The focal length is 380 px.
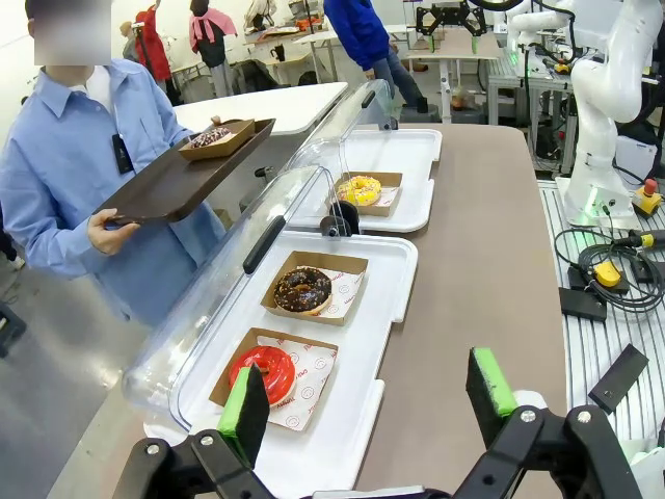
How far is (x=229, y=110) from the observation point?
1571 millimetres

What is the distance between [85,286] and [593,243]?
9.366 ft

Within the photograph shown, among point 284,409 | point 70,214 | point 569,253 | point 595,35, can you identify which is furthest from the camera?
point 595,35

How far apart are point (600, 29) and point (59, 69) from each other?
243.6cm

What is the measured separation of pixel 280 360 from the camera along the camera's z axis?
1.607 ft

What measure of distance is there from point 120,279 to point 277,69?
3827 millimetres

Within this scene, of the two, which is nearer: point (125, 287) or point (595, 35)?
point (125, 287)

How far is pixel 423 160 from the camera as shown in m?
0.885

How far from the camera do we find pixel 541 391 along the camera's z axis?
418 mm

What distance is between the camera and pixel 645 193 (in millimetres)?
790

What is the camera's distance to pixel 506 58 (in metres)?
2.273

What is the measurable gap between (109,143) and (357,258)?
499 mm

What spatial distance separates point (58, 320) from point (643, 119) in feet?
13.099

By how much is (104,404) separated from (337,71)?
3.903 m

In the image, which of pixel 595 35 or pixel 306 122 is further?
pixel 595 35

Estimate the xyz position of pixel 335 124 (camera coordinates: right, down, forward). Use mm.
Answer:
(7, -248, 687)

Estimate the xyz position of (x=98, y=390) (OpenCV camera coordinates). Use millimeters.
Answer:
(-1211, 701, 1607)

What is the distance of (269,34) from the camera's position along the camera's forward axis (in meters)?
3.728

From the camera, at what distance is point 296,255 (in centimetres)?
65.8

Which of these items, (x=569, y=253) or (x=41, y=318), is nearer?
(x=569, y=253)

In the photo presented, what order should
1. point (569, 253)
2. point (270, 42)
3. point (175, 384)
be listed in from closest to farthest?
point (175, 384)
point (569, 253)
point (270, 42)

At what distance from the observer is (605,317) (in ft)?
1.997

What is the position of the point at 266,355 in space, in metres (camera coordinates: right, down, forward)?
(-0.089, 0.136, 0.497)
